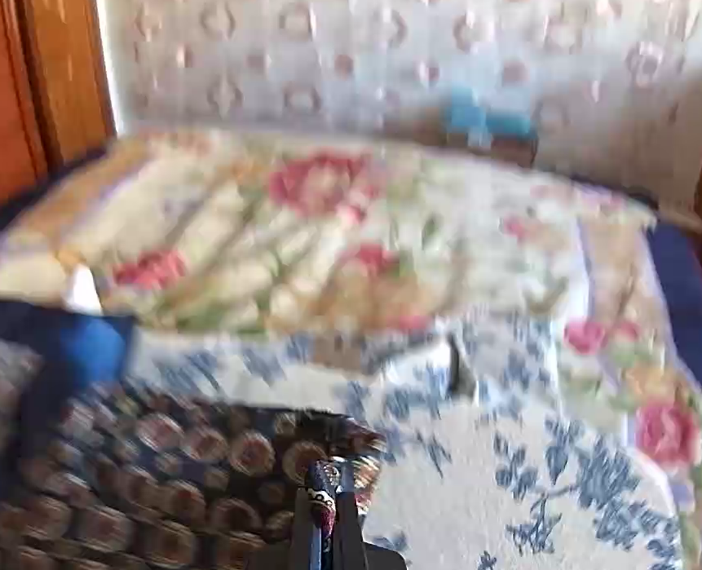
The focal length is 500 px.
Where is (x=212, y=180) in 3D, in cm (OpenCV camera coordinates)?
(-29.7, -23.5, 105.4)

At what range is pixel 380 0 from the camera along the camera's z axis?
159.3 cm

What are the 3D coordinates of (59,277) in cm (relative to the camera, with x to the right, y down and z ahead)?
(-46.3, -2.8, 70.9)

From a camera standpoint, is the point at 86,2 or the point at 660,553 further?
the point at 86,2

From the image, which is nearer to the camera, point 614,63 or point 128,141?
point 128,141

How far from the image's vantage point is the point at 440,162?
115.4 centimetres

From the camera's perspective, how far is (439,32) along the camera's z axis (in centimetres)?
162.1

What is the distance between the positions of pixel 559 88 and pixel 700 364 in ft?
4.244

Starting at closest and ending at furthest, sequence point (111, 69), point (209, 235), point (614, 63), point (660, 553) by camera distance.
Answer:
point (660, 553) → point (209, 235) → point (614, 63) → point (111, 69)

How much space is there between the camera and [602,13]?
1.388 metres

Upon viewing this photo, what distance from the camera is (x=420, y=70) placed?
1716 mm

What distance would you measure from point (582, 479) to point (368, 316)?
50.5 cm

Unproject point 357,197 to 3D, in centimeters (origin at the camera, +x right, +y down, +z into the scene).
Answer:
(1.3, -17.1, 96.9)

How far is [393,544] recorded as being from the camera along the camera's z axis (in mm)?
154

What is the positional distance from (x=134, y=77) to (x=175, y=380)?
7.138ft

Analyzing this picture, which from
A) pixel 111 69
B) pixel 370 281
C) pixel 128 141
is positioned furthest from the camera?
pixel 111 69

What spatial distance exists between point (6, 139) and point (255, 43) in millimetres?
1077

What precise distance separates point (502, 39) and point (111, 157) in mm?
1332

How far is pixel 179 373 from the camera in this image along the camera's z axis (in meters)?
0.221

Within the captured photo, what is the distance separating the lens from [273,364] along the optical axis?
225mm

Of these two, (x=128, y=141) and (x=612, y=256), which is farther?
(x=128, y=141)

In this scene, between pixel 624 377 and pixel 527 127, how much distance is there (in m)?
1.241

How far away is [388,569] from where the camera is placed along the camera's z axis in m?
0.080
